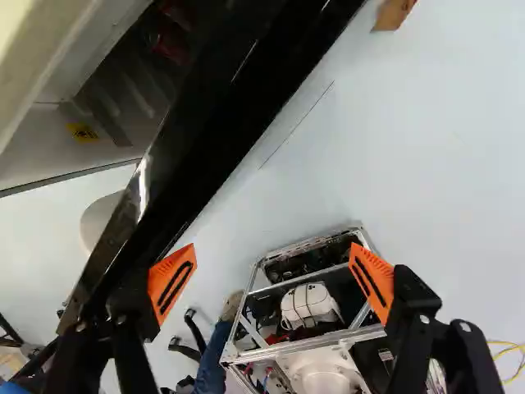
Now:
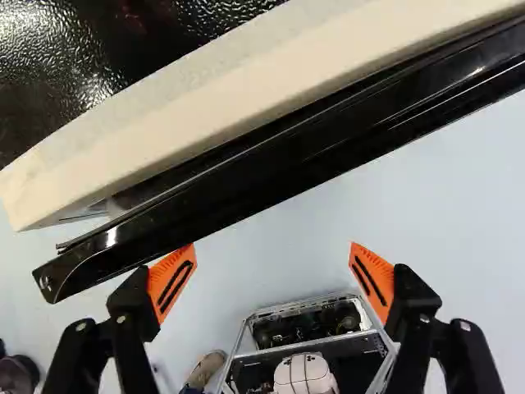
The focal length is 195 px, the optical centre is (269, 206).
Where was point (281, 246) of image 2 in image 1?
[279, 192]
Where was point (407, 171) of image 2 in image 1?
[409, 82]
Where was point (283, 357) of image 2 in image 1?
[289, 288]
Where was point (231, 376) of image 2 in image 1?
[247, 308]
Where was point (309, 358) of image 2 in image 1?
[310, 287]
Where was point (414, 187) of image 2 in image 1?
[418, 100]
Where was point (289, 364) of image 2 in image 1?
[292, 293]
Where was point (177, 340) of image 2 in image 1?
[205, 286]
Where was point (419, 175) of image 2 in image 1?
[424, 84]
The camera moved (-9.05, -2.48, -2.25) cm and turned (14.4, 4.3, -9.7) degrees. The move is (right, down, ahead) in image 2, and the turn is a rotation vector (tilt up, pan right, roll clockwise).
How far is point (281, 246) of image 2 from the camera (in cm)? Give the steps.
Match in image 1: (279, 192)
Lens distortion: small
With the camera's turn undone = (279, 192) rotated by (-14.4, -4.3, 9.7) degrees = (262, 242)
Parallax in x = 262 - 281 = -19 px
Pixels from centre = 262 - 269 = -7 px
Depth = (focal length * move right - pixels from centre * move ahead) / parallax = (195 * (-9.05) - (-7) * (-2.25)) / (-19) = (-1764.75 - 15.75) / (-19) = -1780.5 / (-19) = 93.7 cm
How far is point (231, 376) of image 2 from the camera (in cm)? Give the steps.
Match in image 1: (247, 308)
Lens distortion: small
With the camera's turn undone = (247, 308) rotated by (-14.4, -4.3, 9.7) degrees = (201, 376)
Parallax in x = 201 - 231 = -30 px
Pixels from centre = 201 - 269 = -68 px
Depth = (focal length * move right - pixels from centre * move ahead) / parallax = (195 * (-9.05) - (-68) * (-2.25)) / (-30) = (-1764.75 - 153) / (-30) = -1917.75 / (-30) = 63.9 cm
